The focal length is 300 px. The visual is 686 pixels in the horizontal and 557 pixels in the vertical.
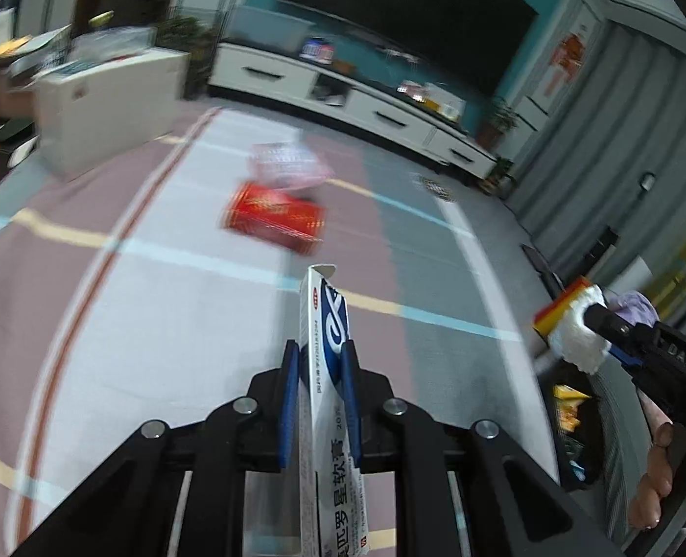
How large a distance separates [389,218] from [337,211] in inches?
3.31

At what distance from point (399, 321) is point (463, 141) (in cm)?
205.0

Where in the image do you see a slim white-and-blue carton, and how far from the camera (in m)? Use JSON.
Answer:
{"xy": [324, 400], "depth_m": 0.096}

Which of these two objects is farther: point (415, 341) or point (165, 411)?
point (415, 341)

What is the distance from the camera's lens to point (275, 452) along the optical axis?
0.195ft

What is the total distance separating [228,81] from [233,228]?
5.565 ft

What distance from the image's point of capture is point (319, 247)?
310 millimetres

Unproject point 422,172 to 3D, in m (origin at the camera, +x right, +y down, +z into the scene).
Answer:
(0.554, -0.726, 1.936)

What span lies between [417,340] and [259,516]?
0.210 metres

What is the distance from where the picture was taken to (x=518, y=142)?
7.043 ft

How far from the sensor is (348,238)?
342 millimetres

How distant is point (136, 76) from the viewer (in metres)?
0.215

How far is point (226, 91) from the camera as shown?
1489mm

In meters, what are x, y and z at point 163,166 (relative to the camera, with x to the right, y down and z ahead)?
(-0.207, -0.132, 0.290)

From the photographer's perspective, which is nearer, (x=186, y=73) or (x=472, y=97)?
(x=186, y=73)

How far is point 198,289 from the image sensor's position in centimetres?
21.6

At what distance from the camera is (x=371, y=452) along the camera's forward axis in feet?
0.204

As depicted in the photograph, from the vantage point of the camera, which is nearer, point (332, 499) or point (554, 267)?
point (332, 499)
